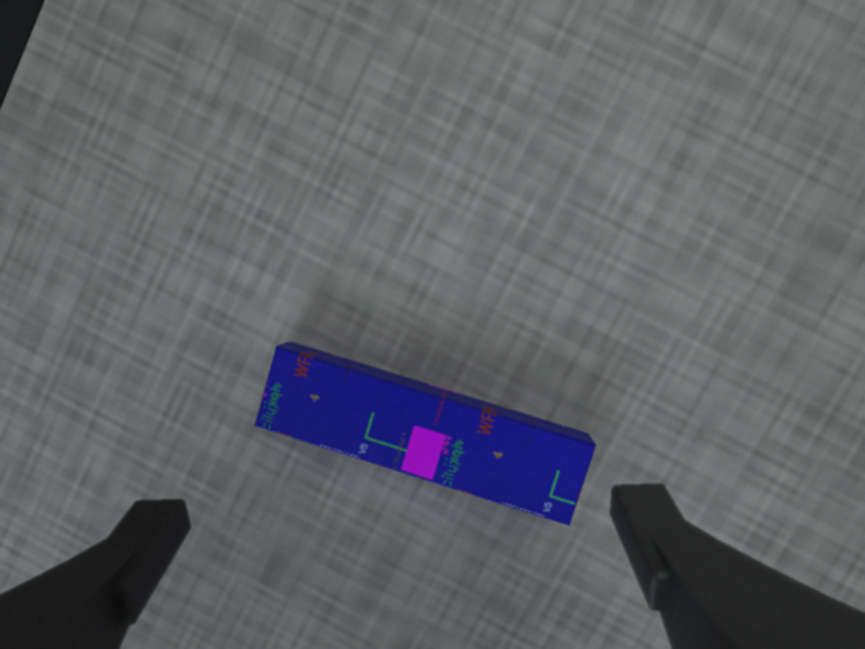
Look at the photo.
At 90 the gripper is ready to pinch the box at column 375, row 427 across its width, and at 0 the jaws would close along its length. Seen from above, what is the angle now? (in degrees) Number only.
19
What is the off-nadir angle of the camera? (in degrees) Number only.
6
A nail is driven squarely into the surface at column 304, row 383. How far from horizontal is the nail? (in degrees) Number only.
90
